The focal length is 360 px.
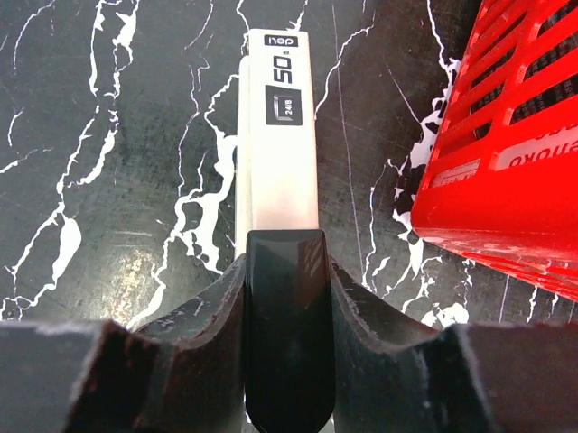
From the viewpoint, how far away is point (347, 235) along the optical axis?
0.556 feet

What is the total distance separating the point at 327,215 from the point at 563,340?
0.447 feet

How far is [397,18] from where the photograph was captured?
180 mm

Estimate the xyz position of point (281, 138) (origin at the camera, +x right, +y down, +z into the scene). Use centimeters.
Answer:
(-0.4, -2.8, 12.3)

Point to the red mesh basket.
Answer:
[506, 171]

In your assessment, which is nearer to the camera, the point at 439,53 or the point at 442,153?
the point at 442,153

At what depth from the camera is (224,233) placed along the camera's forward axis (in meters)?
0.161

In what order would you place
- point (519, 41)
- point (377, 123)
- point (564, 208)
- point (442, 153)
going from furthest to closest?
1. point (377, 123)
2. point (442, 153)
3. point (519, 41)
4. point (564, 208)

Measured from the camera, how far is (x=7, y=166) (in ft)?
0.493

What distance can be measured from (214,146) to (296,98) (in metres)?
0.053

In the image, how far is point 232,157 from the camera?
16.4 centimetres

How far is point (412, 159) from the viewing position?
0.580 feet

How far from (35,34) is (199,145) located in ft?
0.282

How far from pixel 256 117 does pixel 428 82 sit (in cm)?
10.6

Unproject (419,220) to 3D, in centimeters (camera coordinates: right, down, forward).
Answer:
(5.4, 0.0, 15.0)

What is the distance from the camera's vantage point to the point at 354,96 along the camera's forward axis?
0.174 meters

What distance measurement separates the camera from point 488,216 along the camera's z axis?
0.102 metres

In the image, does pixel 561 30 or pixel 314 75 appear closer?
pixel 561 30

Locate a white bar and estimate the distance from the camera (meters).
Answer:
(275, 135), 0.123 meters
